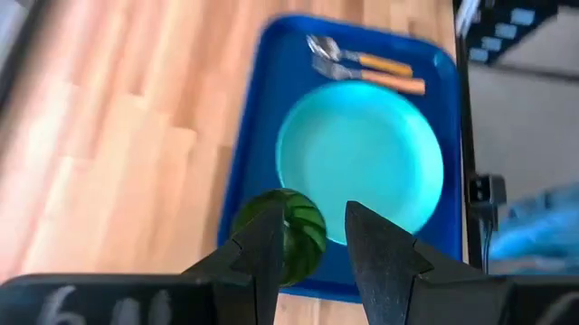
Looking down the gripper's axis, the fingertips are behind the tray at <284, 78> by 16.7 in.
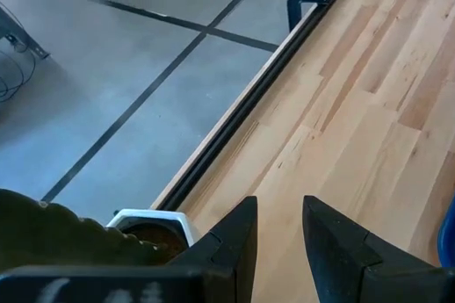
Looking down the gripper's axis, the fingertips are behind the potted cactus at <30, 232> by 1.4 in.
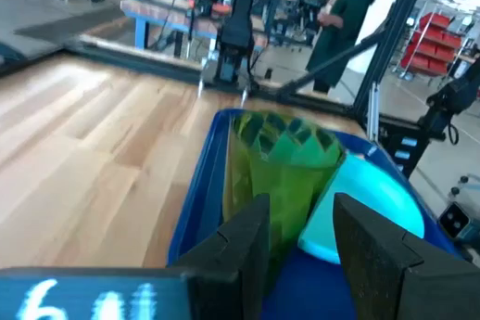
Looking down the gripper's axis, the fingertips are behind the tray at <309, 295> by 5.5 in.
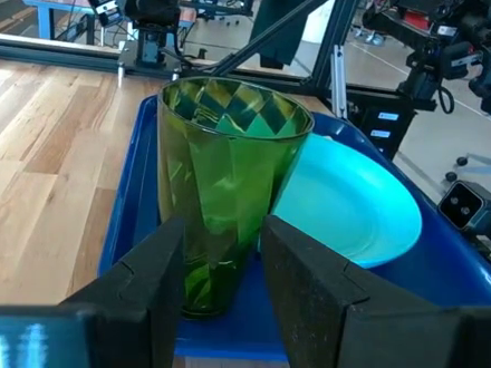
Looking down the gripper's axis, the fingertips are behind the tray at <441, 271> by 8.0 in.
